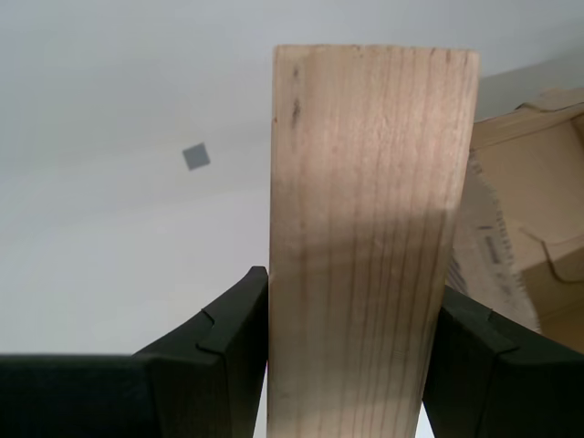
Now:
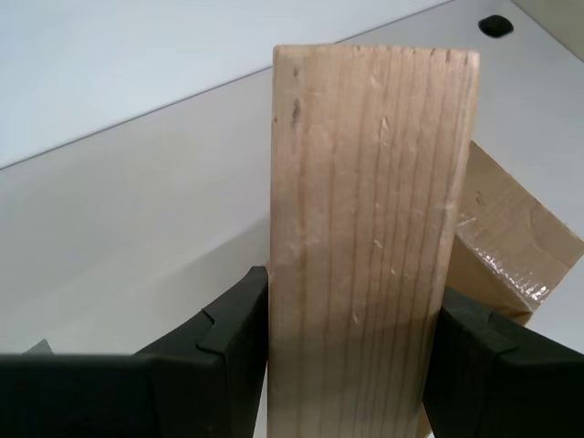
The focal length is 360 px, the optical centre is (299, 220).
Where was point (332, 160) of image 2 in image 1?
moved
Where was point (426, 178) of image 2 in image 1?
moved
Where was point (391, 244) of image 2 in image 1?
moved
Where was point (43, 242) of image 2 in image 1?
[210, 47]
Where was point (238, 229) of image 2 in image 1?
hidden
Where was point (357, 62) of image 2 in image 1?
moved
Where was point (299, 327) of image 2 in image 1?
moved
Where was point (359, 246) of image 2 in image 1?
moved
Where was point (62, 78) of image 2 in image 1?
out of view
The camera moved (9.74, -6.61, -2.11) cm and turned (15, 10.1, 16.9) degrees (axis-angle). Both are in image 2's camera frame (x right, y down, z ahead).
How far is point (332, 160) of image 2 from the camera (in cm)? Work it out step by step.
Match in image 1: it moved, so can't triangulate
Depth ≈ 6.6 cm
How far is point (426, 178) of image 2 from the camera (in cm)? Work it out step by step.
Match in image 1: it moved, so can't triangulate
Depth ≈ 6.8 cm
